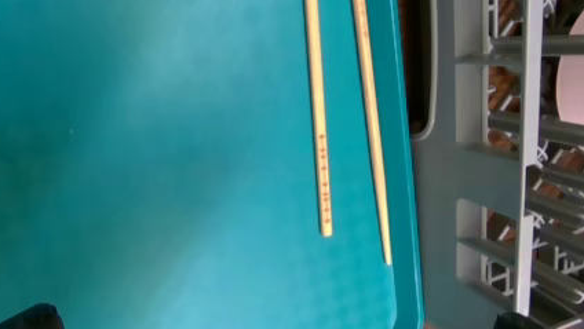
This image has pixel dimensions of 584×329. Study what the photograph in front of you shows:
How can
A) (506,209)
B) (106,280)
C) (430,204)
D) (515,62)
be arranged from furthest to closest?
(430,204) > (106,280) > (506,209) > (515,62)

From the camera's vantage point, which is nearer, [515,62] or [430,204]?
[515,62]

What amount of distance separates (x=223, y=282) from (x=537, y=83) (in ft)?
0.721

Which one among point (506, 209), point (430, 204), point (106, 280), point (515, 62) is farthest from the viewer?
point (430, 204)

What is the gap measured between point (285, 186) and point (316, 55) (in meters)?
0.087

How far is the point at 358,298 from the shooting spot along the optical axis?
1.118 feet

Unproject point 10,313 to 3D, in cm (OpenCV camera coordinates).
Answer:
(-16.7, 8.8, 25.7)

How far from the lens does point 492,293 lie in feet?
0.924

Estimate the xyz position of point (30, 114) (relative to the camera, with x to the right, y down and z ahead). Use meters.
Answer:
(-0.142, -0.027, 0.238)

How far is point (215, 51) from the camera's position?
264 millimetres

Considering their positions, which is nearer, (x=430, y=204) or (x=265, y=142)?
(x=265, y=142)

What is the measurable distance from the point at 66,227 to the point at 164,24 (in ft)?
0.431

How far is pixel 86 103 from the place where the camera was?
24.6 cm

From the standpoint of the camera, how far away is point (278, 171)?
0.295 meters

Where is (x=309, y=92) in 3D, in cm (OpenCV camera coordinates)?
(1.1, -4.6, 28.9)

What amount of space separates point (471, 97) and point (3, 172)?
26.8 cm

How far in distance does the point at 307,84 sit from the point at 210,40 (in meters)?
0.067

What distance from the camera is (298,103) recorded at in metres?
0.288

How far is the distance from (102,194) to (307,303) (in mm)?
163

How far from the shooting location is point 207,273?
29.4cm

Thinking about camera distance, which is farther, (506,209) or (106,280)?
(106,280)

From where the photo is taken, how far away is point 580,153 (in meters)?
0.371

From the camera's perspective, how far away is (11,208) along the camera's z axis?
0.244 meters
